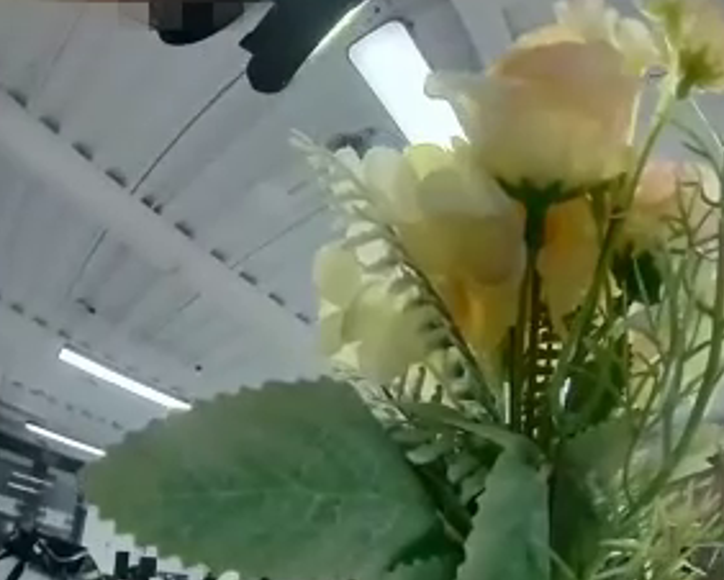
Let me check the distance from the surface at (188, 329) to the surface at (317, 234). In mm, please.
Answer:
Estimated: 1468 millimetres.
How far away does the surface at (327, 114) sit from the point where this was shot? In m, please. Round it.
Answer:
Somewhere near 1.78 metres.
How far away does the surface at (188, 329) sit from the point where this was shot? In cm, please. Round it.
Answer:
Its depth is about 315 centimetres.
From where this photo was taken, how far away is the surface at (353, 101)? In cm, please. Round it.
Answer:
The depth is 171 centimetres.
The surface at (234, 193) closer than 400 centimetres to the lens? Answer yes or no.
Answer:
yes
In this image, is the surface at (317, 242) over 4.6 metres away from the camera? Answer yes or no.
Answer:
no
